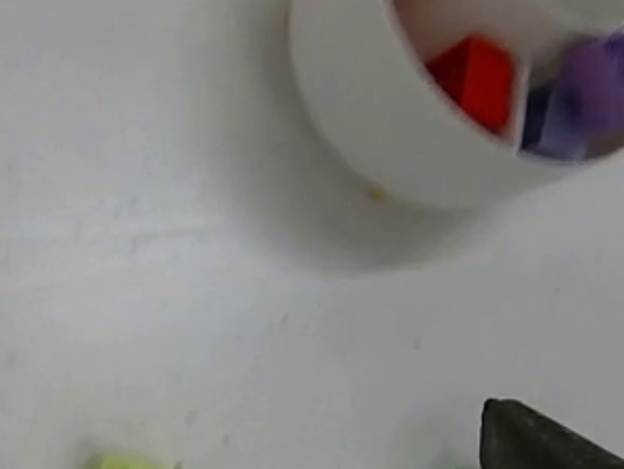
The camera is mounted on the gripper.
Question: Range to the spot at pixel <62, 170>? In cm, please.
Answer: The z-distance from the camera to the spot at pixel <62, 170> is 33.3cm.

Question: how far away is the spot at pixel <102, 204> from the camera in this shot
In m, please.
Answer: Seen from the camera, the spot at pixel <102, 204> lies at a depth of 0.337m.

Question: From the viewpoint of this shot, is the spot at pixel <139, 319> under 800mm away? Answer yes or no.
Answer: Yes.

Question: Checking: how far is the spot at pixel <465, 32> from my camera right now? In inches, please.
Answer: In this image, the depth of the spot at pixel <465, 32> is roughly 13.0in.

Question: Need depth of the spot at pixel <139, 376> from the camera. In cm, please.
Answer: Along the camera's viewing axis, the spot at pixel <139, 376> is 32.7cm out.

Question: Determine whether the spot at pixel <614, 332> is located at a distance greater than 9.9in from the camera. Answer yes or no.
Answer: Yes.

